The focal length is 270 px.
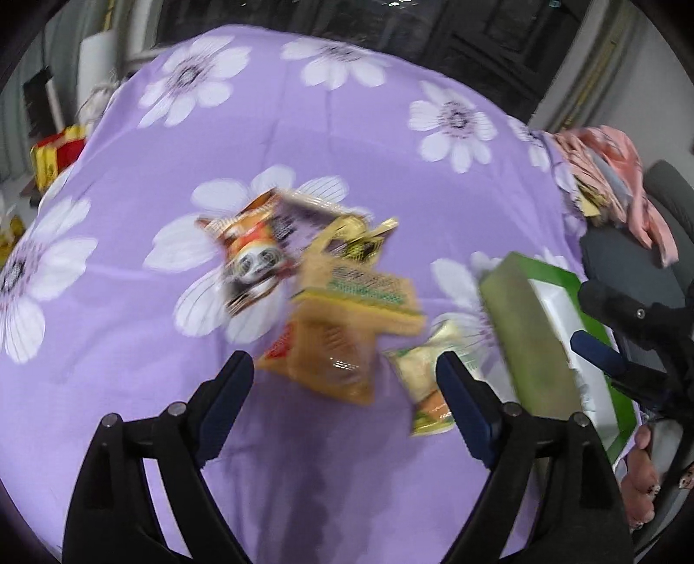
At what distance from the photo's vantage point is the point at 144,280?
0.593ft

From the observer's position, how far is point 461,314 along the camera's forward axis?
0.892ft

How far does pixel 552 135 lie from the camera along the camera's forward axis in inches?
23.01

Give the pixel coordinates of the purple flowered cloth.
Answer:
(130,390)

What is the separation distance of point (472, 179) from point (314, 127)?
350 millimetres

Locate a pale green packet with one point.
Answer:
[430,382]

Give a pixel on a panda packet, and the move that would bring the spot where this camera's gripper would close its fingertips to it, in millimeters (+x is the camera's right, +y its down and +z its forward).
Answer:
(256,260), offset (-69, -53, 61)

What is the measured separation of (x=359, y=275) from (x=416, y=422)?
12.2 cm

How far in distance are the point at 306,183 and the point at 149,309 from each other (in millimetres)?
248

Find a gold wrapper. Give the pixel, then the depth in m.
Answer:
(360,234), 0.227 m

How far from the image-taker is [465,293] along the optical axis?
0.29 meters

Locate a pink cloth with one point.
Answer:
[615,173]

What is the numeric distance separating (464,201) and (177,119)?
0.57 m

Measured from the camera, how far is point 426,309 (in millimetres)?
261

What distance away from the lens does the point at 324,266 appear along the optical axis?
0.20 m

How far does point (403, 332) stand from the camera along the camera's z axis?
20.4 cm

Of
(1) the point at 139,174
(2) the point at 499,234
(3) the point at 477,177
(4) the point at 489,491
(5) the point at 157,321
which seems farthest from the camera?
(3) the point at 477,177

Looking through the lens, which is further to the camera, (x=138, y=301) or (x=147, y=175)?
(x=147, y=175)

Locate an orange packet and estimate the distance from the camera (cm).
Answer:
(325, 360), 16.9 cm

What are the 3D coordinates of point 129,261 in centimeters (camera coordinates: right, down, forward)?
(-20.0, -2.1, 18.3)

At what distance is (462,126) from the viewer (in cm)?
48.8

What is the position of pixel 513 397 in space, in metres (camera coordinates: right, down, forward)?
(0.172, 0.118, 0.219)

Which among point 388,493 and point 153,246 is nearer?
point 388,493
